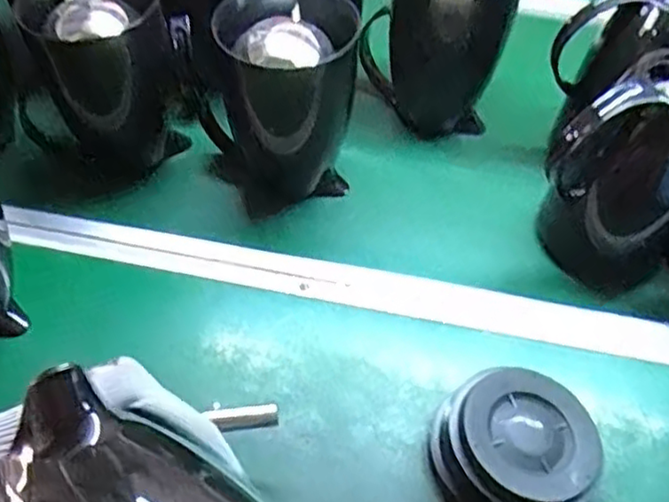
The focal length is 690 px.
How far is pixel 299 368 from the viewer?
611mm

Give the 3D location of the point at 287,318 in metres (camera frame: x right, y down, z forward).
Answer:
(-0.044, 0.064, 0.644)

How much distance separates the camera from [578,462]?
53.0 centimetres

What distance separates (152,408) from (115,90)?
19.68 inches

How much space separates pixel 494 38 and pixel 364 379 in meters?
0.41

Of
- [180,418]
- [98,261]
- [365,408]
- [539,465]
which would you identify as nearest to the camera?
[180,418]

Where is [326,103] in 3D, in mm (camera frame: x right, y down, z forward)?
(-8, -139, 667)

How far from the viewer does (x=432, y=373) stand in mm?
615

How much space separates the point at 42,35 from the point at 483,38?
1.474 feet

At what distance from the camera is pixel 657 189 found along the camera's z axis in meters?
0.64

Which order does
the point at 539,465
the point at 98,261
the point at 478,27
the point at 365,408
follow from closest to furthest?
the point at 539,465 < the point at 365,408 < the point at 98,261 < the point at 478,27

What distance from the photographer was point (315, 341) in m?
0.63

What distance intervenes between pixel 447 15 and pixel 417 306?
0.33 m

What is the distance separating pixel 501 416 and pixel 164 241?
359 mm

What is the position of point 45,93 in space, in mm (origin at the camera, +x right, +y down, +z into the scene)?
(-292, -158, 698)

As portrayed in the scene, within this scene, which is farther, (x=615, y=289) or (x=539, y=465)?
(x=615, y=289)

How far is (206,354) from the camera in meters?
0.62

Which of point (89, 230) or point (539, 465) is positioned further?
point (89, 230)

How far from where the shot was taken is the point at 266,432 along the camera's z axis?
0.56 metres

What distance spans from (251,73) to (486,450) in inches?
14.94

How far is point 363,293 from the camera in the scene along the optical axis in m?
0.68

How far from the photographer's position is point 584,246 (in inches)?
27.26

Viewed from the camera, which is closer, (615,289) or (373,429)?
(373,429)
